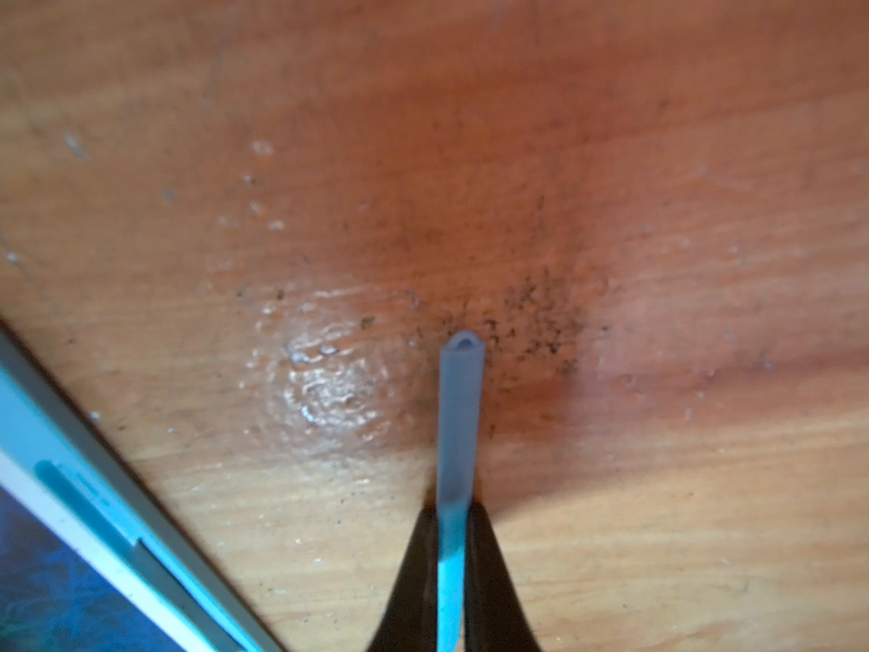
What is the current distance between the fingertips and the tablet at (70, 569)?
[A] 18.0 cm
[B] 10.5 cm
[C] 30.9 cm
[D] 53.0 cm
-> [B]
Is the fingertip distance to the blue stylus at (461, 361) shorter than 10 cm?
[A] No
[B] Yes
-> [B]
